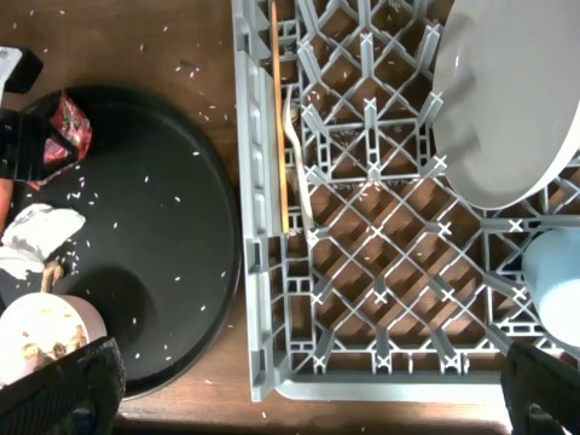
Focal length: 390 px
Looking at this photo, what's the depth of the spot at pixel (238, 185) in cm? Use a full sentence.

Measured from the camera, the spot at pixel (238, 185) is 43.9 cm away.

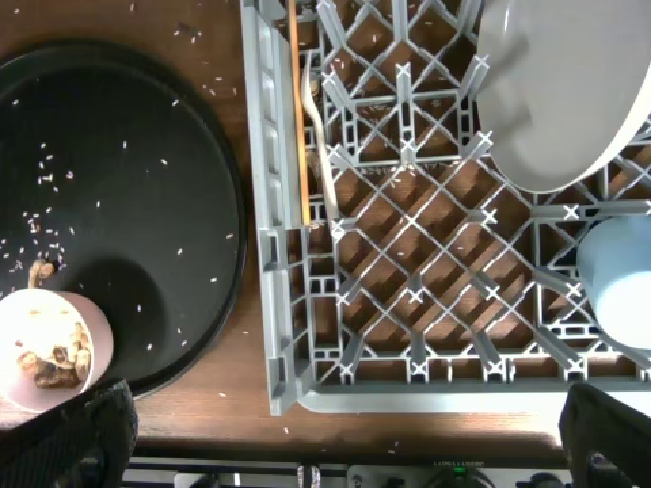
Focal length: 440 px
Looking at this photo, what's the depth of the spot at pixel (396, 457) in cm? Use a full sentence.

Measured from the camera, the spot at pixel (396, 457) is 42.1 cm away.

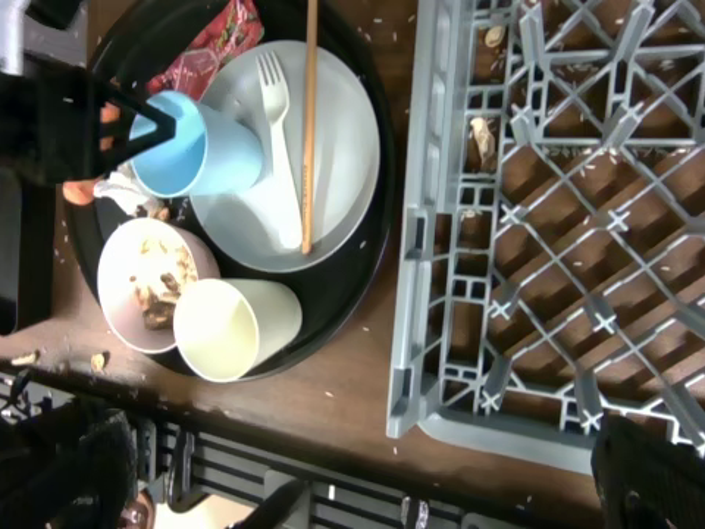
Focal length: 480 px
Looking at this photo, what's the depth of the spot at pixel (43, 130) in cm? Use a full sentence.

Measured from the camera, the spot at pixel (43, 130) is 27.6 cm away.

